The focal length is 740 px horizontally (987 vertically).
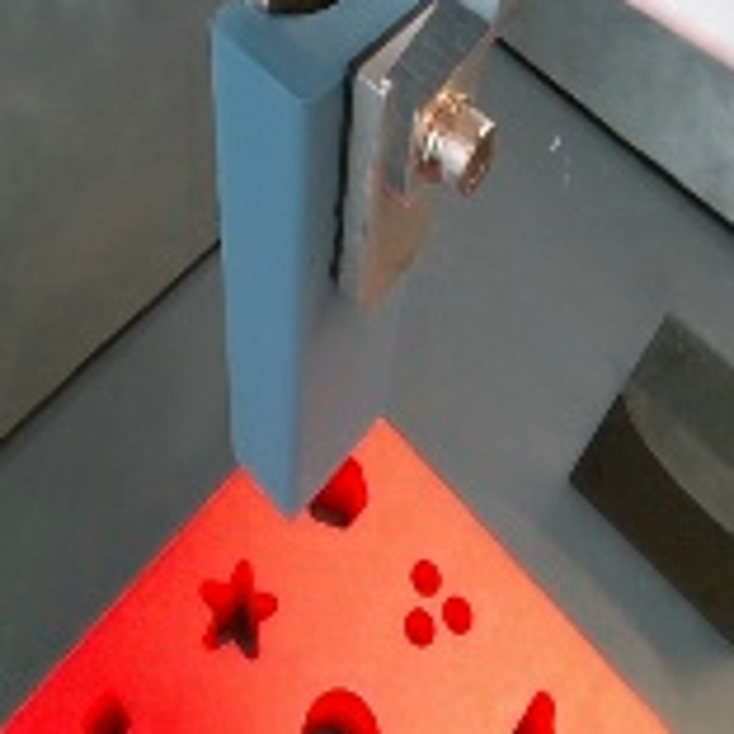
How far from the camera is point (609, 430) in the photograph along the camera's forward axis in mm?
428

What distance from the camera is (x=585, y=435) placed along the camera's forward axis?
48.7 cm

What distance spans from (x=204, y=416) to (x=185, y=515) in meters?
0.05

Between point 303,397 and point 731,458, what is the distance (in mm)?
400

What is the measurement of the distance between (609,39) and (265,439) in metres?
0.52

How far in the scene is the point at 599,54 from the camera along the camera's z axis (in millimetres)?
617

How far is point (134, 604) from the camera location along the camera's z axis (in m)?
0.34

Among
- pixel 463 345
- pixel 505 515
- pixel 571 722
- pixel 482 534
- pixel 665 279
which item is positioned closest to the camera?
pixel 571 722

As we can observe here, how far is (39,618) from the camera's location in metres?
0.38

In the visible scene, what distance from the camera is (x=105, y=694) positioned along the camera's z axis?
32.2 cm

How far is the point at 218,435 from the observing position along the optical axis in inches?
17.42

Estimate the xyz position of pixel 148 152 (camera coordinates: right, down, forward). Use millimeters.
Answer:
(-140, -103, 460)

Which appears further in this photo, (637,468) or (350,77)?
(637,468)

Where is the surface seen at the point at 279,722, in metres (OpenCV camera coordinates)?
(-0.039, 0.120, 0.328)

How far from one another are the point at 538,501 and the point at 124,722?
10.17 inches

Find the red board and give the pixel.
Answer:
[312, 726]

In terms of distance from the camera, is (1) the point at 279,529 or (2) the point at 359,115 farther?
(1) the point at 279,529

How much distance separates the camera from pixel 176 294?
48.2 cm
